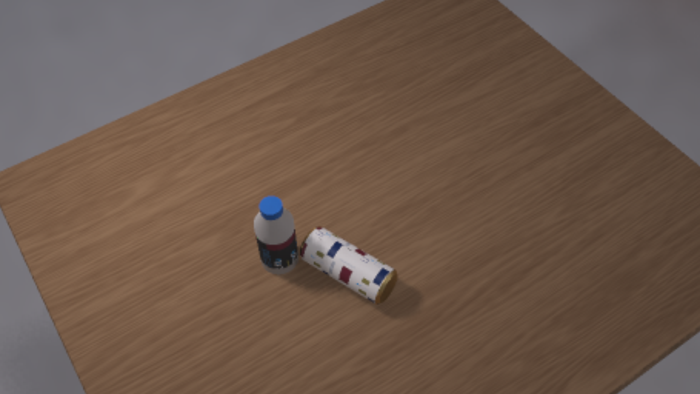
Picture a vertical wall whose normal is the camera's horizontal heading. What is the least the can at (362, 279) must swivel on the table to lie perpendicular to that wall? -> 54 degrees
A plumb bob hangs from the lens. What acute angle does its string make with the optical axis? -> 36 degrees
